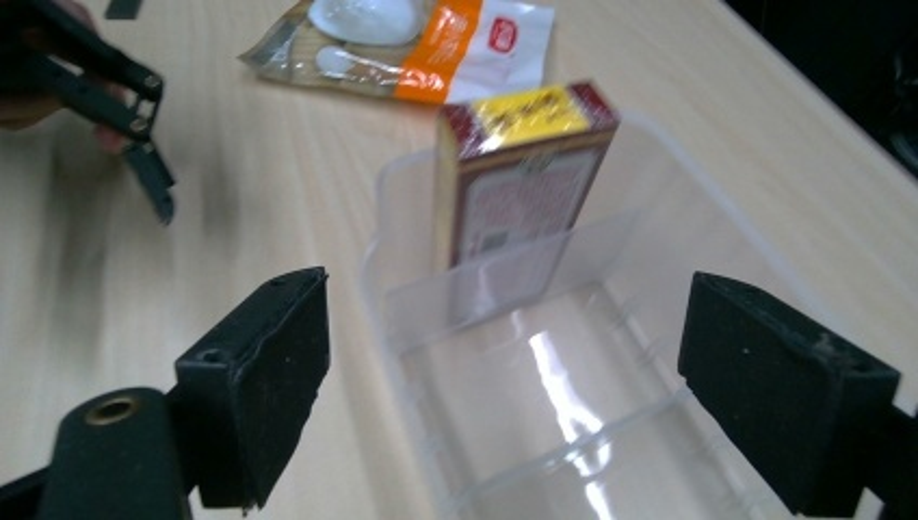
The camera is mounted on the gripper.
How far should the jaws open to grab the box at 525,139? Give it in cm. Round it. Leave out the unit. 6
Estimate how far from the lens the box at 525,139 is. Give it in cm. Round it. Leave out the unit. 15
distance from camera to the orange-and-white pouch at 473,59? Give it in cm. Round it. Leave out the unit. 35
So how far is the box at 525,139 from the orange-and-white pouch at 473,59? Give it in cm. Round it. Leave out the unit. 23
